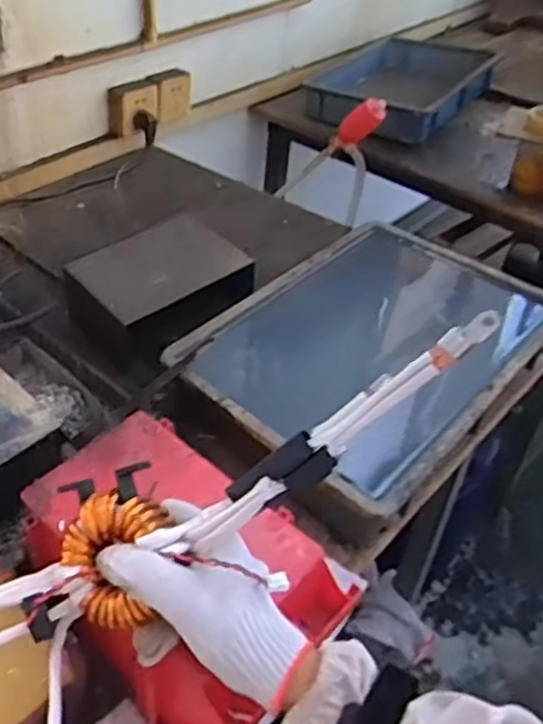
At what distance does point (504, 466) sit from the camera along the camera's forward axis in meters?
1.75

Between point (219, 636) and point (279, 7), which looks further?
point (279, 7)

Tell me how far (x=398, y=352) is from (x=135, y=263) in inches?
14.54

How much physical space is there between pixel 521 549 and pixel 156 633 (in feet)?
4.88

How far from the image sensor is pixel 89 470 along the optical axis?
58.3 cm

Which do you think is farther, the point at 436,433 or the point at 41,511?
the point at 436,433

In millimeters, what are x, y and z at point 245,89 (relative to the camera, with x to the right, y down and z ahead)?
(-60, -645, 1597)

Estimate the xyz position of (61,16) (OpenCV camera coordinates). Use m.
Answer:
(-0.341, -0.565, 1.060)

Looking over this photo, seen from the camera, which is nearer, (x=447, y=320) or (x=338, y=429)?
(x=338, y=429)

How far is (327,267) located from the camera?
3.099 ft

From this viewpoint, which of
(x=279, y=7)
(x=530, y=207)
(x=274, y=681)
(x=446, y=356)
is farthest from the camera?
(x=279, y=7)

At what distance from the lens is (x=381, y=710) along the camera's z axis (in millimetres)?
429

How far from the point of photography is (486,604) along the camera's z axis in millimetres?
1671

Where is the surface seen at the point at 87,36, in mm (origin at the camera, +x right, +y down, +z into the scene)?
(-311, -555, 1112)

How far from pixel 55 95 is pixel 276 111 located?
0.57m

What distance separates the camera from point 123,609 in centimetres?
44.2

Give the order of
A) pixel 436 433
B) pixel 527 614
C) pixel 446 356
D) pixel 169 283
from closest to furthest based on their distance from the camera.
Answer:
pixel 446 356 < pixel 436 433 < pixel 169 283 < pixel 527 614

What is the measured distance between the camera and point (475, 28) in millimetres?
2133

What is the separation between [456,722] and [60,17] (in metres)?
1.09

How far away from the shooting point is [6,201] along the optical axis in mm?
1134

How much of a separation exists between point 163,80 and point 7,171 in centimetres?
35.3

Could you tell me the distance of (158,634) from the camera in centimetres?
45.7

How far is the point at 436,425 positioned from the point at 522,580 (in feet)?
3.85
